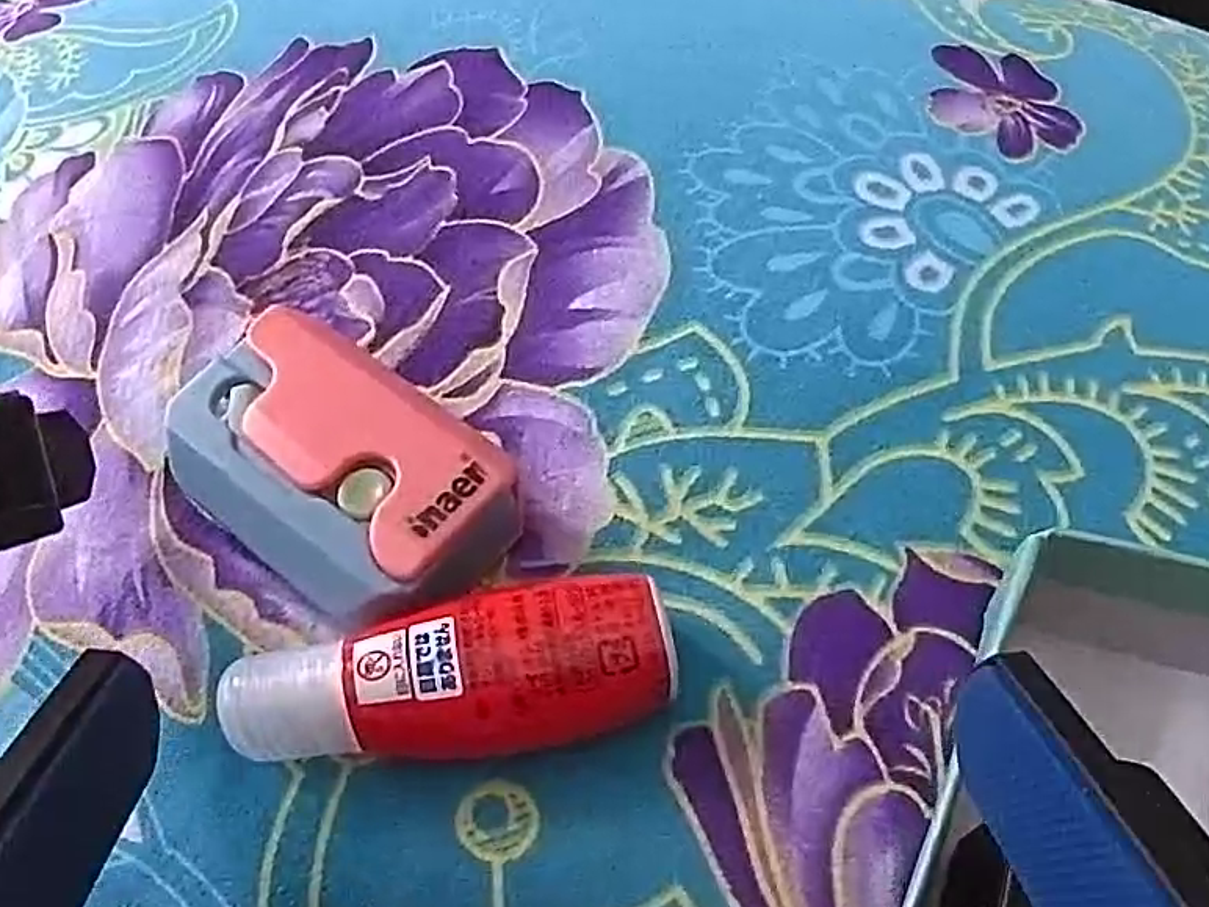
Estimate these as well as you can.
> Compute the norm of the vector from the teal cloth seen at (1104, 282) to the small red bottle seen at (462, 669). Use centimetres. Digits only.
16.5
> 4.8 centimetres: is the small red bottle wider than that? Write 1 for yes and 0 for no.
0
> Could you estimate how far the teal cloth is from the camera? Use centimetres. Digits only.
19.5
